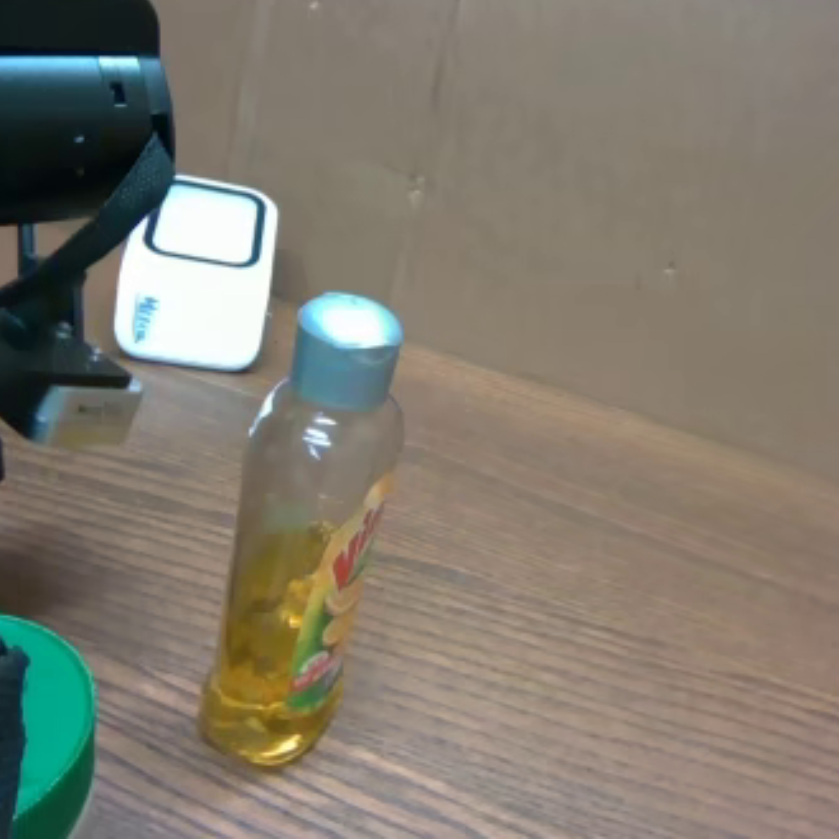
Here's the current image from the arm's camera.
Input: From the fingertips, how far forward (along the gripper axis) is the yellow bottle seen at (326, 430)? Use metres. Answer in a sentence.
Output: The approach-axis offset between the TCP and the yellow bottle seen at (326, 430) is 0.140 metres.
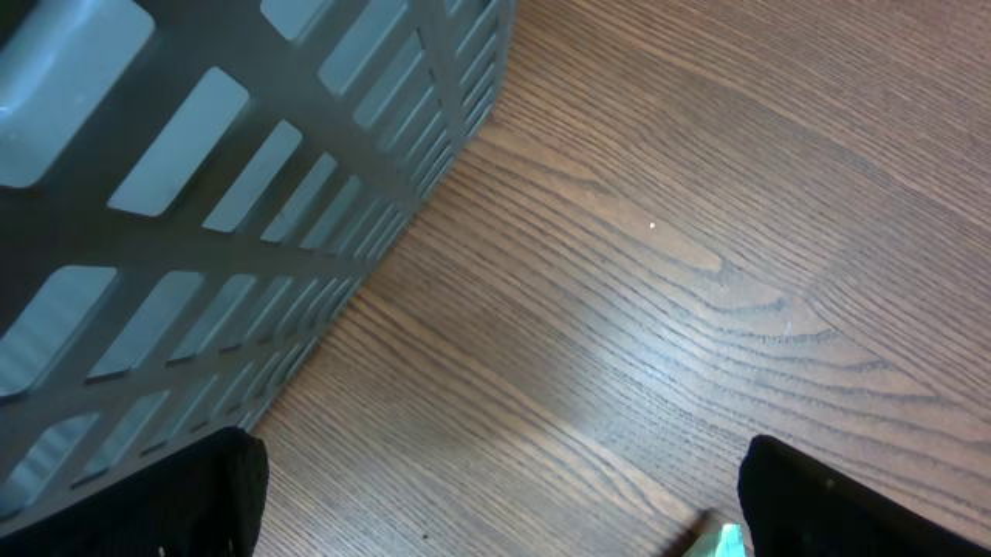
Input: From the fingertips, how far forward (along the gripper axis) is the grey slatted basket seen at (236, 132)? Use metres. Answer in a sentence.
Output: The approach-axis offset between the TCP and the grey slatted basket seen at (236, 132) is 0.034 metres.
